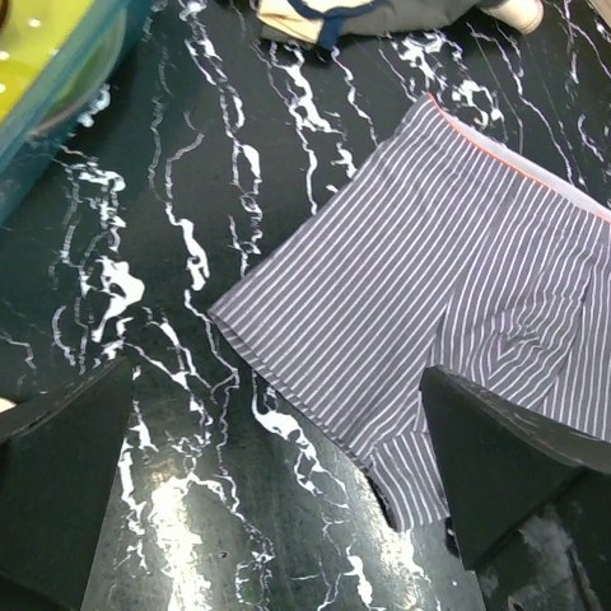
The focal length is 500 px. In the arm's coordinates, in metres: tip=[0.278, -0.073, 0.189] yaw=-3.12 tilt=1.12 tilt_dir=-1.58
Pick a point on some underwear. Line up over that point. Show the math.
Underwear: pixel (457, 257)
Going straight down, the gripper lands at: (264, 408)
Offset right in the picture ≈ 0.136 m
Offset up in the picture ≈ 0.107 m
Picture right, in the arm's axes = (cos(yaw), sin(yaw)) = (cos(-3.12), sin(-3.12)) = (-1.000, -0.022)
Picture up, in the arm's axes = (-sin(yaw), cos(yaw)) = (0.022, -1.000)
Move = offset right × picture right + offset up × picture up = 0.136 × (-1.000, -0.022) + 0.107 × (0.022, -1.000) = (-0.134, -0.110) m
New position = tip + move = (0.278, -0.073) + (-0.134, -0.110) = (0.144, -0.183) m
Distance to move = √((-0.134)² + (-0.110)²) = 0.173 m
Lined up to begin with (within 0.02 m)? 0.173 ≥ 0.02, so no
